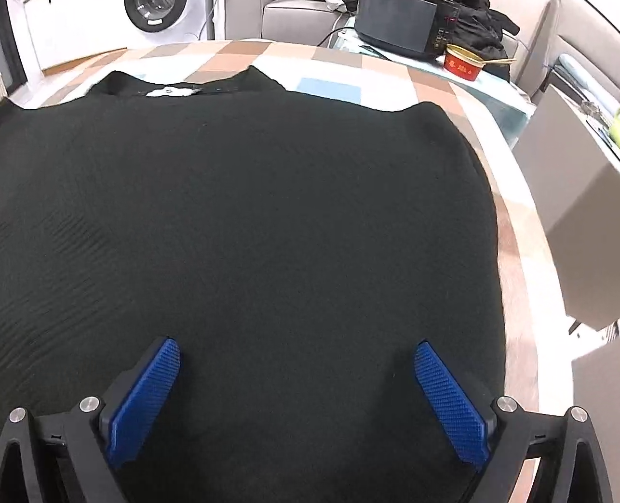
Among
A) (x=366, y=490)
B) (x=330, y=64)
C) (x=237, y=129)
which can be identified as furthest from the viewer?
(x=330, y=64)

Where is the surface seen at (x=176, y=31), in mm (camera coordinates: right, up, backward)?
(-802, 1389, -1327)

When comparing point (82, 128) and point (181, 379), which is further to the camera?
point (82, 128)

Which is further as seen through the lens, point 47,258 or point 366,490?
point 47,258

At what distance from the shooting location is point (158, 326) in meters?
0.11

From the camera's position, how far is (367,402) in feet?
0.35

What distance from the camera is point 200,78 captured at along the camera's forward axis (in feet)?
0.92

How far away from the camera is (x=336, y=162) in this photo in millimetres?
178

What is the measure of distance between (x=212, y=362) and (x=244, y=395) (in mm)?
19

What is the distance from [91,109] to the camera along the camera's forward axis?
0.21m

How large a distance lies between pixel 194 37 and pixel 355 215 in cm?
194.6

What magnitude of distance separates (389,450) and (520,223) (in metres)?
0.18

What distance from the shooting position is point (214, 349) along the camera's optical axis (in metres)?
0.11

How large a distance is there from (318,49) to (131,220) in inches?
14.71

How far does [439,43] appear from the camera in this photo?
0.64 m

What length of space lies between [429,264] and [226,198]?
0.371 feet

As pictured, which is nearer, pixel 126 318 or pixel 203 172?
pixel 126 318

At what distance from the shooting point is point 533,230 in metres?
0.18

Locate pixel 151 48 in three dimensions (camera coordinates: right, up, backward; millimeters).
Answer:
(-262, 350, -361)

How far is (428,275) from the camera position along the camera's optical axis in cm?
14.1

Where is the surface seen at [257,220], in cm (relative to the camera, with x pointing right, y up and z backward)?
(-2.6, 1.6, -14.8)

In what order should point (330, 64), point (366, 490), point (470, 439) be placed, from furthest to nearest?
point (330, 64) > point (366, 490) > point (470, 439)

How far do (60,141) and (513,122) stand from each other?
100.2cm
